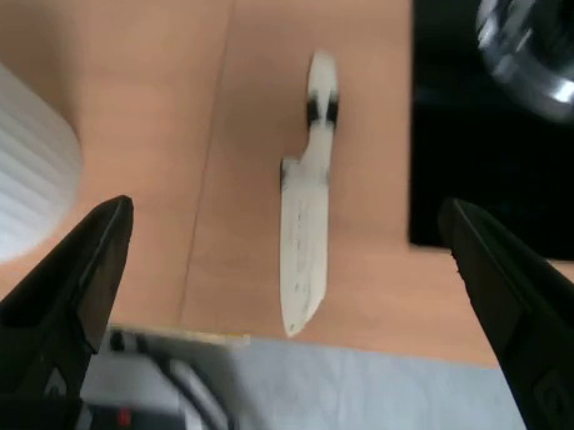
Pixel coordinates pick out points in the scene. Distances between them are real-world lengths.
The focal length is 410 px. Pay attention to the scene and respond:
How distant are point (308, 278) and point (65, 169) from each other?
0.242 metres

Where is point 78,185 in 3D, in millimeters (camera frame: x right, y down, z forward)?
(-206, -29, 391)

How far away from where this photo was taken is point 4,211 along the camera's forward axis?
0.991ft

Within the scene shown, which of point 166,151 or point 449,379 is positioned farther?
point 449,379

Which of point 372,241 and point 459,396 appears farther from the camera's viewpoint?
point 459,396

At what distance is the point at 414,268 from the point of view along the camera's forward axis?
0.385m

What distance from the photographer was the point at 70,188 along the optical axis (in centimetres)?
37.6

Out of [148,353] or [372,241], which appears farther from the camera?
[148,353]

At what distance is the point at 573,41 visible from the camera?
0.431 m

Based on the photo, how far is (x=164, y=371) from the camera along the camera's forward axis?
1106 mm

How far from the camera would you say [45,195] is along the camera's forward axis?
33.8 cm

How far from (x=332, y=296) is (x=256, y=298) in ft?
0.222

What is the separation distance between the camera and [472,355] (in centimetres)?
36.8

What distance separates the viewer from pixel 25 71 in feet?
1.410

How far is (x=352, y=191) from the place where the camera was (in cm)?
40.2

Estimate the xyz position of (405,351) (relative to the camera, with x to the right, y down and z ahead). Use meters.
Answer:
(0.103, 0.120, 0.366)

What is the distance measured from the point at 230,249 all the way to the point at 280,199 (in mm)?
68

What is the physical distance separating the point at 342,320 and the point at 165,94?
0.290m

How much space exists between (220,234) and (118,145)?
14.3 centimetres

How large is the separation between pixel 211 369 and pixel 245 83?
0.892 metres

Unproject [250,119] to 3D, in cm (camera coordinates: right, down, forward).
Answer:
(-3.8, -9.8, 42.1)
